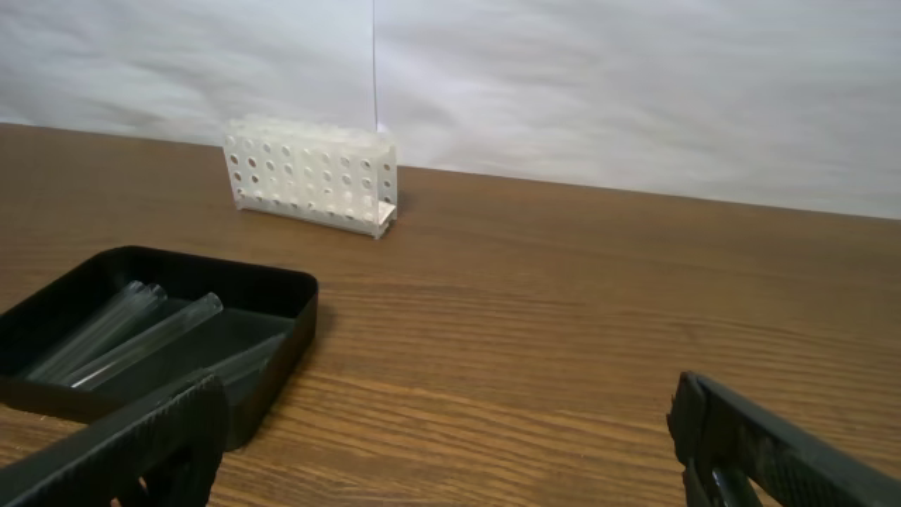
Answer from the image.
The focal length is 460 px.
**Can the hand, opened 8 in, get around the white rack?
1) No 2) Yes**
2

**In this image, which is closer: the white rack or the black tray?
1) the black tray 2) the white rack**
1

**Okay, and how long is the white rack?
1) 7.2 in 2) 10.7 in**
1

